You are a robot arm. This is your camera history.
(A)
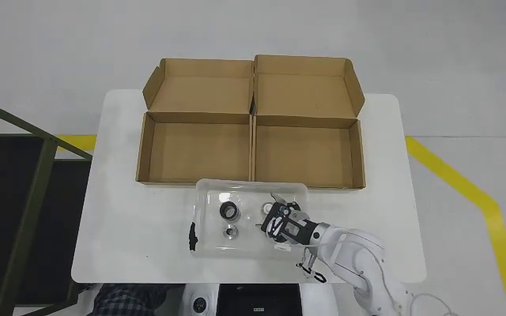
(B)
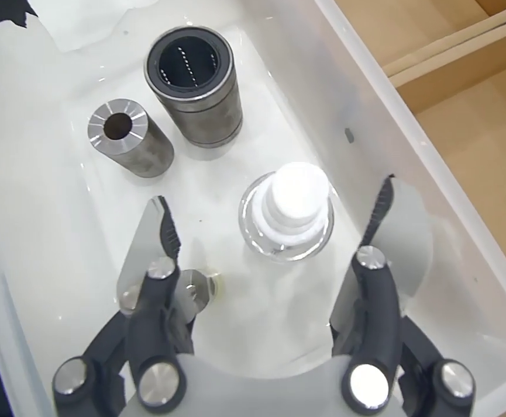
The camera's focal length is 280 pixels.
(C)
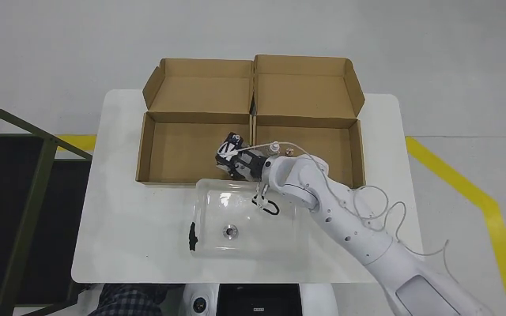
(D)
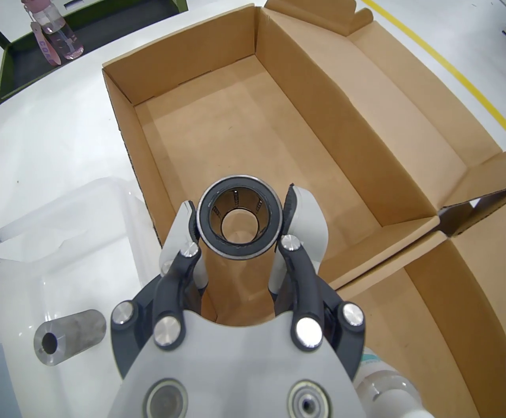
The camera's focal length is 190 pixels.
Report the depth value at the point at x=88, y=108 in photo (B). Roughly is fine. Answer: 0.24 metres
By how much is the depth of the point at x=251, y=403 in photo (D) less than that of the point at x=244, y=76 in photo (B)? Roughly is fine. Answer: 0.19 metres
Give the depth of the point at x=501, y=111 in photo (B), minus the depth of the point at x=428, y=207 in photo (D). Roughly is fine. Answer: 0.06 metres
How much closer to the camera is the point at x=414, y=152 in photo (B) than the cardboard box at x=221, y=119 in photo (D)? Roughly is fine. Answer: 0.14 metres
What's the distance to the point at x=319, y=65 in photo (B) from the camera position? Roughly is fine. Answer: 0.15 metres
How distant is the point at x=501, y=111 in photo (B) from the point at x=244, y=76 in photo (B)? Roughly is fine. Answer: 0.22 metres
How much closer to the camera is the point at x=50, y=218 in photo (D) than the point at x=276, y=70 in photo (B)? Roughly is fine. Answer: 0.08 metres
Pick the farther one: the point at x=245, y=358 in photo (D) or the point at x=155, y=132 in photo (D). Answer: the point at x=155, y=132 in photo (D)
